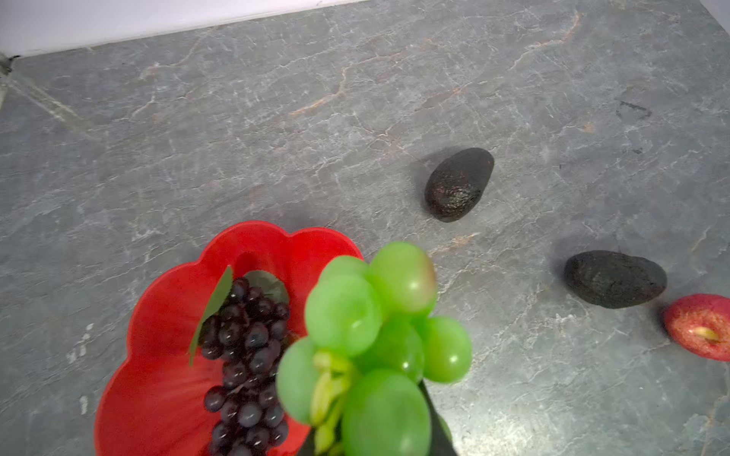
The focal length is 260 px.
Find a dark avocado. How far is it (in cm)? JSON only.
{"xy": [460, 178], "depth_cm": 26.3}
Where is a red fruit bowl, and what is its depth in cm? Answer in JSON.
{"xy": [153, 418], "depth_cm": 21.8}
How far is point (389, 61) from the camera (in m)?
0.39
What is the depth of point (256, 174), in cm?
32.7
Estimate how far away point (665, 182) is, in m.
0.32
